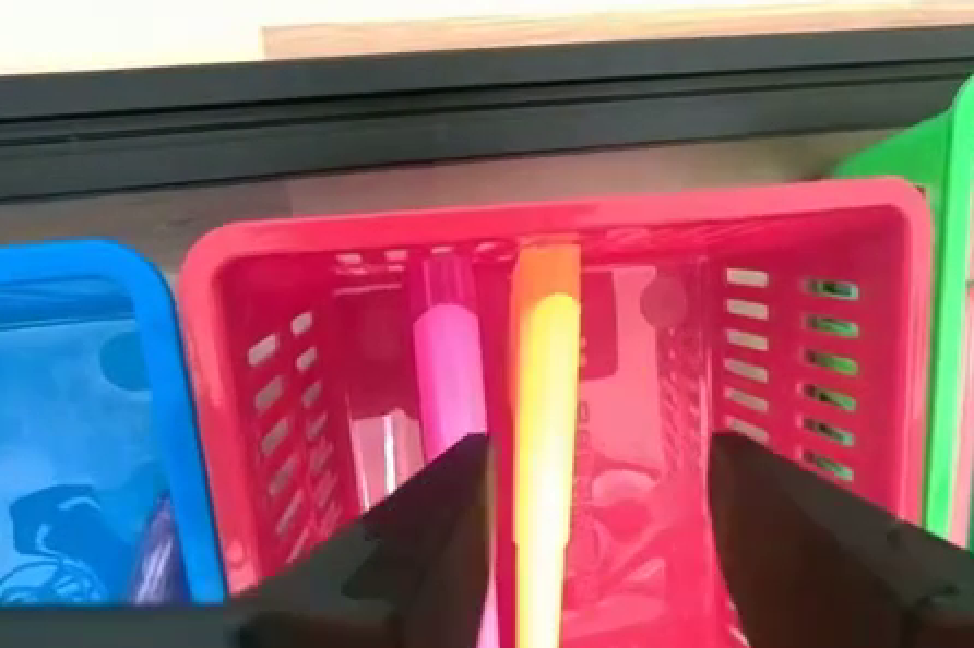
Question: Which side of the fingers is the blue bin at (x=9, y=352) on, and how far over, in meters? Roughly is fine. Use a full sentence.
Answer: The lateral move that lines the hand up with the blue bin at (x=9, y=352) is 0.11 m left.

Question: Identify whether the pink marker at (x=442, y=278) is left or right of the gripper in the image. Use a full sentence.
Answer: To reach the pink marker at (x=442, y=278), the hand has to go left.

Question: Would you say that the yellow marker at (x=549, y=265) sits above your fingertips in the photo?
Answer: Yes.

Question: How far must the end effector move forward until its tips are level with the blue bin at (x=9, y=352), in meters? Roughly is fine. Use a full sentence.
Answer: Ignoring sideways offset, the blue bin at (x=9, y=352) is ahead of the fingertips along the gripper's pointing direction by 0.03 m.

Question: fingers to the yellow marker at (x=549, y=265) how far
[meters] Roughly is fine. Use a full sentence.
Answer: The straight-line distance between the gripper tips and the yellow marker at (x=549, y=265) is 0.03 m.

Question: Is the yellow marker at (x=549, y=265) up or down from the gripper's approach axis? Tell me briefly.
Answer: It's up.

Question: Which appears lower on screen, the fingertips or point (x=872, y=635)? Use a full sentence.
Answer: Point (x=872, y=635) is lower in the frame.

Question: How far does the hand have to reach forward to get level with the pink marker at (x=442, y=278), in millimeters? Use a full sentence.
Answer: Along the gripper's pointing direction, the pink marker at (x=442, y=278) lies ahead of the fingertips by 14 mm.

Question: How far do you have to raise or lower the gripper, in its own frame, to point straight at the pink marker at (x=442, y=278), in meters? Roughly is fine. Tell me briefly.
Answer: Move the gripper 0.03 m up.

